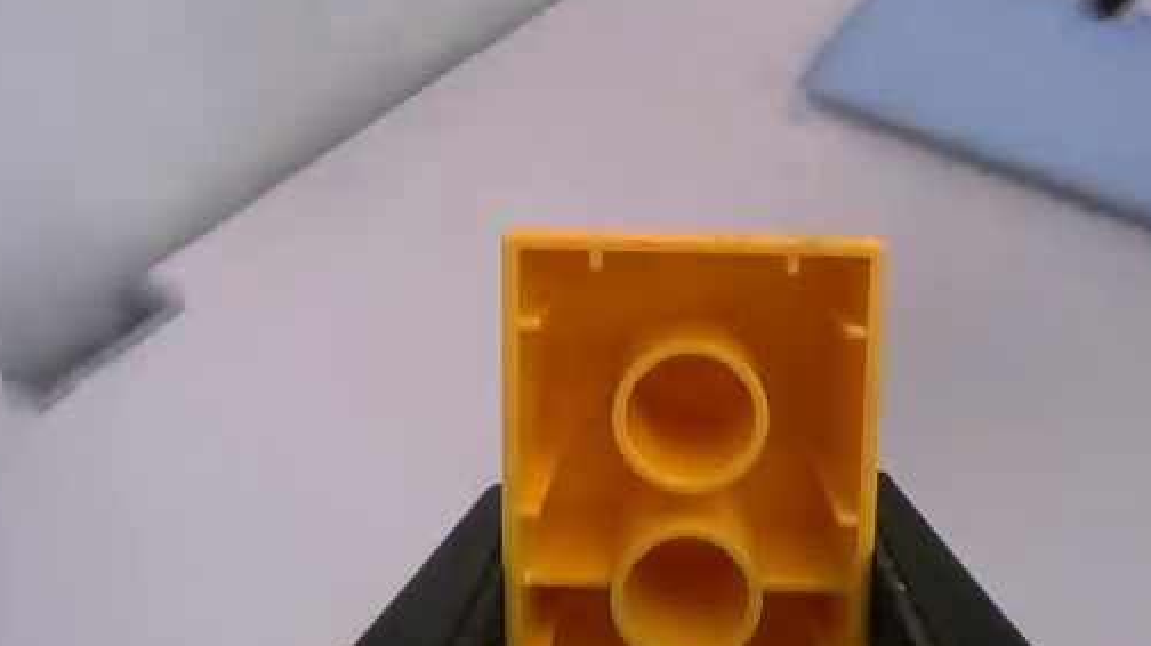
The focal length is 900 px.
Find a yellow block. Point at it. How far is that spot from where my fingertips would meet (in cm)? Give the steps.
Where the fingertips would meet: at (684, 530), depth ~ 9.5 cm
Yellow block: at (693, 375), depth ~ 7.7 cm
Ahead = object depth - fingertip depth = 7.7 - 9.5 = -1.8 cm
Right of the fingertips ~ 0.1 cm
Down from the fingertips ~ -2.0 cm
Distance = sqrt(ahead**2 + right**2 + down**2) = sqrt((-1.8)**2 + 0.1**2 + (-2.0)**2) = 2.7 cm
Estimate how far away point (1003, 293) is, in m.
0.451
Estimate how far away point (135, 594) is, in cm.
28.7
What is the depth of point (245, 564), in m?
0.299
